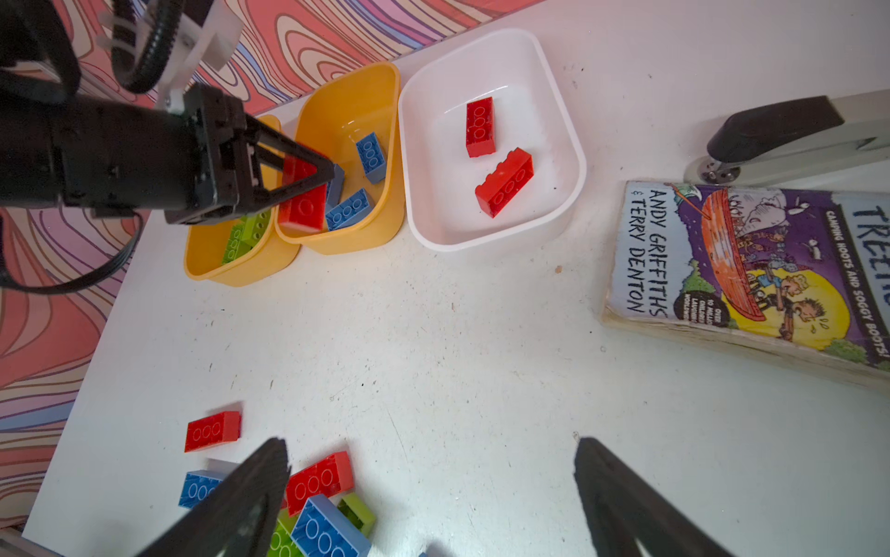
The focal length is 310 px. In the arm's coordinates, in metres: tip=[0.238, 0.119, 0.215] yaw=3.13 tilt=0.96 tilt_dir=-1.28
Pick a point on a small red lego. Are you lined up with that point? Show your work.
Small red lego: at (514, 171)
Spot straight below the gripper: (518, 438)
Offset right in the image: about 0.030 m
Offset up in the image: about 0.229 m
Image right, in the arm's axes = (cos(yaw), sin(yaw)) = (cos(3.13), sin(3.13)) = (-1.000, 0.012)
Image up, in the arm's axes = (-sin(yaw), cos(yaw)) = (-0.012, -1.000)
Move = offset right * image right + offset up * image up = 0.030 * (-1.000, 0.012) + 0.229 * (-0.012, -1.000) = (-0.033, -0.229) m
Goal = tip + move = (0.238, 0.119) + (-0.033, -0.229) = (0.205, -0.110) m
Distance to move = sqrt((-0.033)^2 + (-0.229)^2) = 0.231 m
Lined up (within 0.02 m)? 0.231 >= 0.02, so no
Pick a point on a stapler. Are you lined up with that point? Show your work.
Stapler: at (761, 159)
Spot straight below the gripper: (518, 438)
Offset right in the image: about 0.208 m
Offset up in the image: about 0.178 m
Image right, in the arm's axes = (cos(yaw), sin(yaw)) = (cos(3.13), sin(3.13)) = (-1.000, 0.012)
Image up, in the arm's axes = (-sin(yaw), cos(yaw)) = (-0.012, -1.000)
Move = offset right * image right + offset up * image up = 0.208 * (-1.000, 0.012) + 0.178 * (-0.012, -1.000) = (-0.210, -0.176) m
Goal = tip + move = (0.238, 0.119) + (-0.210, -0.176) = (0.028, -0.057) m
Distance to move = sqrt((-0.210)^2 + (-0.176)^2) = 0.274 m
Lined up (within 0.02 m)? 0.274 >= 0.02, so no
